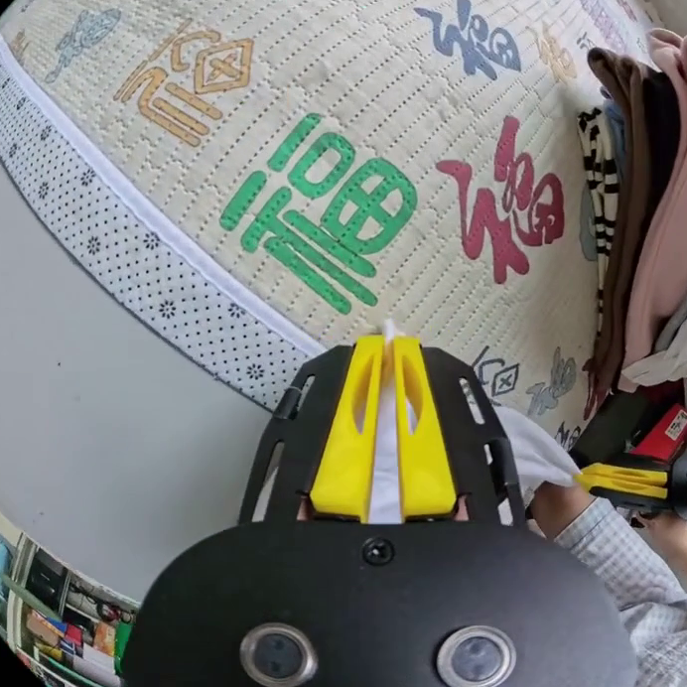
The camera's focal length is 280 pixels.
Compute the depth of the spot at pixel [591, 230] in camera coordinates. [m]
about 0.192 meters
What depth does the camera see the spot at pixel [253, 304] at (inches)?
about 6.1 inches
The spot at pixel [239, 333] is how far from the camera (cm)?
about 15.7 centimeters
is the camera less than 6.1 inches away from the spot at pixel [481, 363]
no
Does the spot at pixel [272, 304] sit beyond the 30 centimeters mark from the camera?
no
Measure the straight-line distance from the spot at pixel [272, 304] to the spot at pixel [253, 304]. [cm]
about 1.2 centimeters
